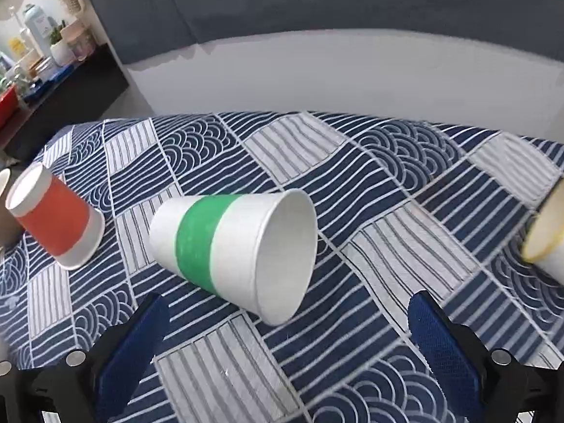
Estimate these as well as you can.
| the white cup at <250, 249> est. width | 5.7cm |
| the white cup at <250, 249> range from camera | 13.5cm |
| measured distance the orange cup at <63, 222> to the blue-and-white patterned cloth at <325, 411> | 25.0cm |
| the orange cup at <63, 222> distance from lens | 21.1cm |
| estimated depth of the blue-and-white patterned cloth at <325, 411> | 13.9cm |
